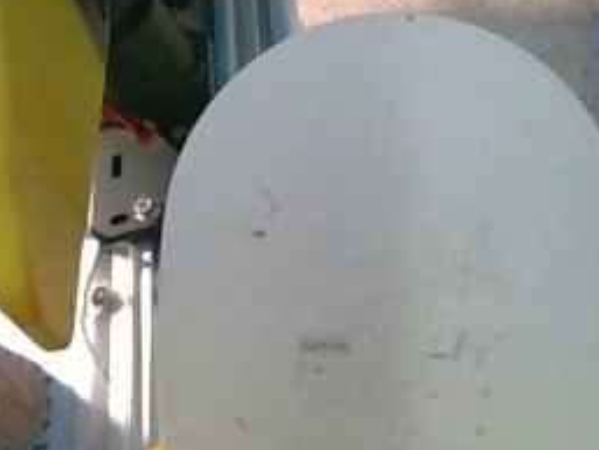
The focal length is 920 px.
estimated depth of the white charging case at (397, 369) ... 7.2 centimeters.
the spot at (446, 425) z distance from camera ... 7.1 centimeters.
sensor-to-spot at (504, 45) distance ... 7.6 centimeters.
the spot at (332, 204) depth value ... 7.5 centimeters.
the spot at (357, 45) camera range ... 7.7 centimeters.
distance between the white charging case at (397, 369) and the spot at (518, 336) ... 1.0 centimeters.
camera-to-spot at (518, 336) distance ... 7.1 centimeters.
